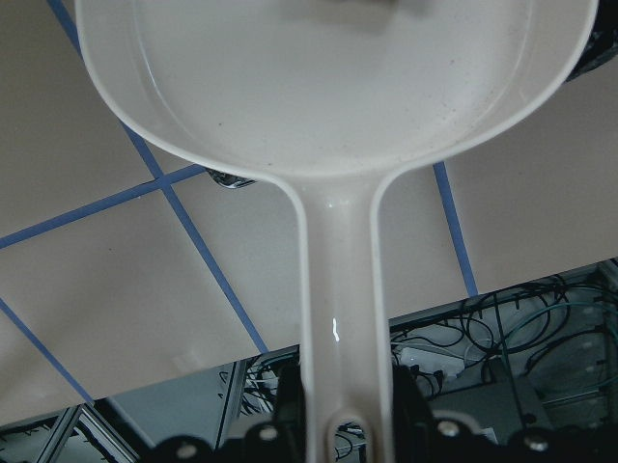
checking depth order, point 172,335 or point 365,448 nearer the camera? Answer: Going with point 365,448.
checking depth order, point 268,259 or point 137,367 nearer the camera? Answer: Going with point 268,259.
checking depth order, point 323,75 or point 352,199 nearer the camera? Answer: Going with point 352,199.
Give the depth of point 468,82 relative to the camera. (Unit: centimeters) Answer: It's 21.5 cm away.
